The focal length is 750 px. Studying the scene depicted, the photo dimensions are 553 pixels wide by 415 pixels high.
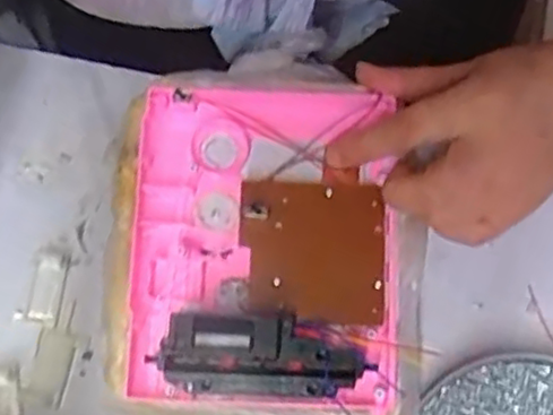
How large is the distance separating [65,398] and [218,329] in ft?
0.382

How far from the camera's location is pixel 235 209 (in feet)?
1.302

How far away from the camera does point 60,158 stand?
43.6cm

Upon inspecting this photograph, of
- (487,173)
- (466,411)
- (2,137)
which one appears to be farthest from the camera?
(2,137)

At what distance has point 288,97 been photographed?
1.325ft

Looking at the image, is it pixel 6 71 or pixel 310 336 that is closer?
pixel 310 336

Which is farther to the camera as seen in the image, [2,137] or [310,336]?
[2,137]

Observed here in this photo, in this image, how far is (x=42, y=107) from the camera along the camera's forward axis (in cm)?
44.3

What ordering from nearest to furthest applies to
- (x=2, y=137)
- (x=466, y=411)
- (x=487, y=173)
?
1. (x=487, y=173)
2. (x=466, y=411)
3. (x=2, y=137)

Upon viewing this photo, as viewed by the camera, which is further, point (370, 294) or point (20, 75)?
point (20, 75)

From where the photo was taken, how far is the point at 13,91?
44.6cm

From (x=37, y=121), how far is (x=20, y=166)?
1.15 inches

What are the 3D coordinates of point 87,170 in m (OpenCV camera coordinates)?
(-0.109, -0.021, 0.434)

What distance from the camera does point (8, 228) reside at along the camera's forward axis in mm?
427

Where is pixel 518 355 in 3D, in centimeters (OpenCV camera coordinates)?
(12.7, 7.8, 39.5)

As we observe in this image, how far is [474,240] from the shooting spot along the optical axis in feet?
1.273

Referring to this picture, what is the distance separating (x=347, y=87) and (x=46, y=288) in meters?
0.199

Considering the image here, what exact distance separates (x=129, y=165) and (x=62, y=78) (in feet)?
0.299

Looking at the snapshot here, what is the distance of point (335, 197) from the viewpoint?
0.390m

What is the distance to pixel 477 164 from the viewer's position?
353mm

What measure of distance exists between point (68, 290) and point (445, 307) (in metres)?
0.208

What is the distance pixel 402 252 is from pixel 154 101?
15.1 cm

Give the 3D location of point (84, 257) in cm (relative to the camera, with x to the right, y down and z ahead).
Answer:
(-10.8, 2.8, 42.3)
